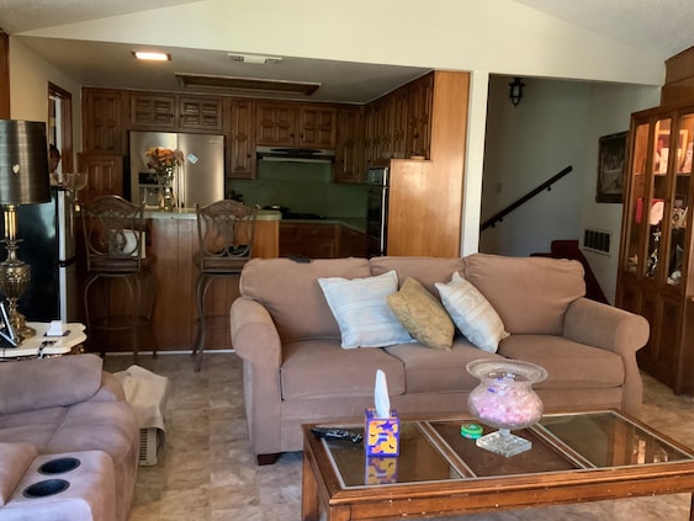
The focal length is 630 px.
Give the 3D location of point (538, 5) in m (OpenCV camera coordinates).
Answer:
(1.44, -1.92, 4.66)

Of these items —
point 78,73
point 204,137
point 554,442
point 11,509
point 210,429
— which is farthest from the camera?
point 204,137

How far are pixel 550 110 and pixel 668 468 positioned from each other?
5.61 metres

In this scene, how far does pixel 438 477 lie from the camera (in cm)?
194

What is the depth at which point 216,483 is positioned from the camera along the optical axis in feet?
9.03

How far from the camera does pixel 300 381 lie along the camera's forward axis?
287cm

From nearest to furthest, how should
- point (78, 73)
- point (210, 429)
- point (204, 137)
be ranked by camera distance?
point (210, 429), point (78, 73), point (204, 137)

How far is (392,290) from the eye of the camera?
3.37 m

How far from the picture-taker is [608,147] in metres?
5.74

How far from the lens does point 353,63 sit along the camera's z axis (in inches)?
184

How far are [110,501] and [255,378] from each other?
1.10m

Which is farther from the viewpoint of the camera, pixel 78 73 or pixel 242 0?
pixel 78 73

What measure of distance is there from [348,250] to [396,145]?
146 centimetres

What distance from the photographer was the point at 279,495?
2.66 metres

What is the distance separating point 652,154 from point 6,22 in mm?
4398

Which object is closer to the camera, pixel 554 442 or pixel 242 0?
pixel 554 442

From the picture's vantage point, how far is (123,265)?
4.17 meters

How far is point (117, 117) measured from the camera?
663 cm

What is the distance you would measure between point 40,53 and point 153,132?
1.94m

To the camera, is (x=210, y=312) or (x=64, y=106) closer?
(x=210, y=312)

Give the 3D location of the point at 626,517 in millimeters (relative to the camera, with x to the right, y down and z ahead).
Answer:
(1143, 1052, 2539)

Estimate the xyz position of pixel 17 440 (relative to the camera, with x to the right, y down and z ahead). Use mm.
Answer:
(-1075, 588, 2070)

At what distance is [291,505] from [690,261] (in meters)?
3.03
